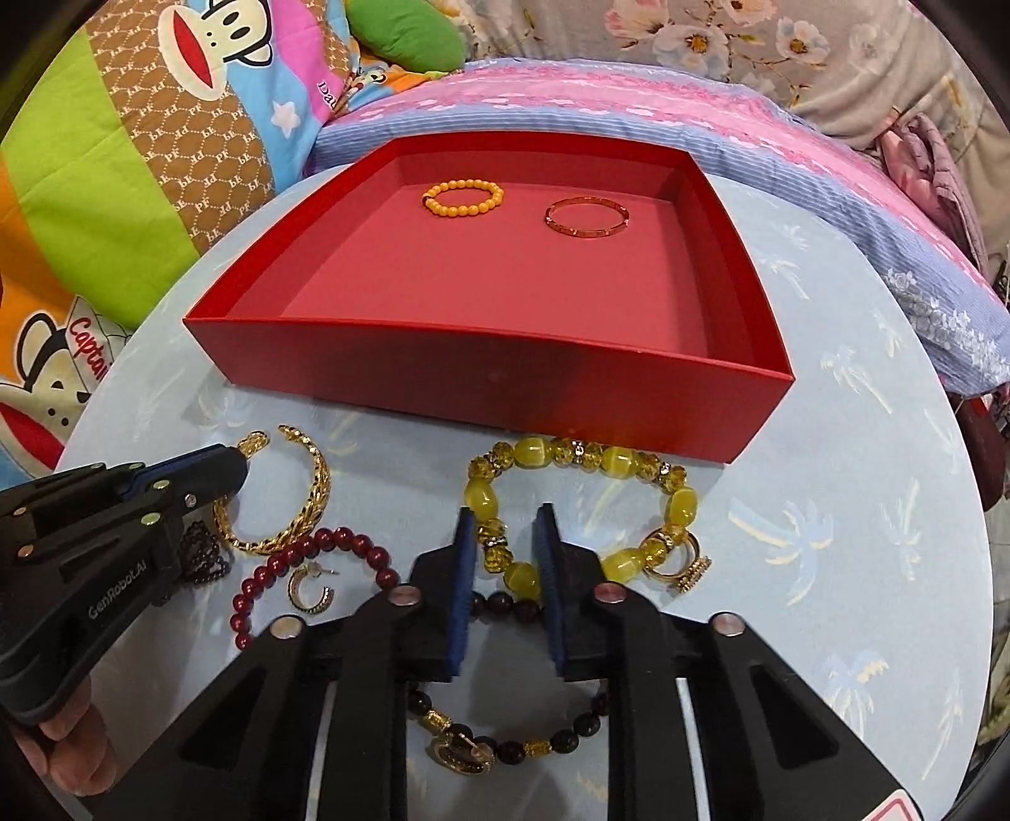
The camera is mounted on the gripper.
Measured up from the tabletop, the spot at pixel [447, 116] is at 0.031m.
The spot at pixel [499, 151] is 0.030m above the tabletop.
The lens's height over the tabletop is 0.125m.
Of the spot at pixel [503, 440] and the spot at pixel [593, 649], the spot at pixel [593, 649] is higher.
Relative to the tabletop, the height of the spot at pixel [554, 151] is 0.031m.
